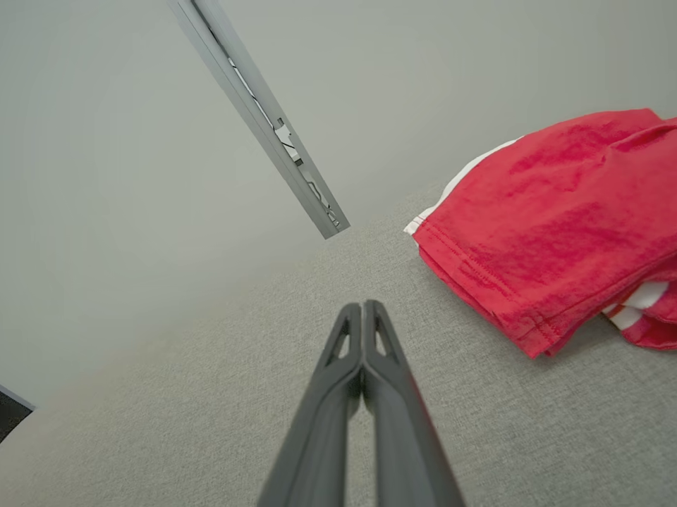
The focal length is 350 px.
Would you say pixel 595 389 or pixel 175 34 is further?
pixel 175 34

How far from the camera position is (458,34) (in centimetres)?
65.1

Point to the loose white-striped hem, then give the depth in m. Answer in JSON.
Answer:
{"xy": [637, 305], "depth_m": 0.163}

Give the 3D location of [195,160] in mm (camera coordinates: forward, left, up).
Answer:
(746, 292, 189)

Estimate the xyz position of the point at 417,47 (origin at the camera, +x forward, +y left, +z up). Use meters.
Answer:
(0.663, -0.146, 0.381)

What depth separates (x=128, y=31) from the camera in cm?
65.2

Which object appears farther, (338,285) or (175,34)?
(175,34)

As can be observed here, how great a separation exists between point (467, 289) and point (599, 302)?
70 mm

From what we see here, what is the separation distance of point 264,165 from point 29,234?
0.555 m

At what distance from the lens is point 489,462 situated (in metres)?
0.152

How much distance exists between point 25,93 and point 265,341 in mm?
735

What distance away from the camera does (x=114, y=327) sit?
0.905 m

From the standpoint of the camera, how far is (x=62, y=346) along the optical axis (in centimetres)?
92.5

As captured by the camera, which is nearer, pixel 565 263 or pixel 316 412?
pixel 316 412

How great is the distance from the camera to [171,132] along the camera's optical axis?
723 mm

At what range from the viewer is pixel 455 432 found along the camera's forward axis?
0.566 feet

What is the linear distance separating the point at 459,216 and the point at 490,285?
6.8 cm

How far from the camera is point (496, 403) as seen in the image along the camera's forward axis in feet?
0.570
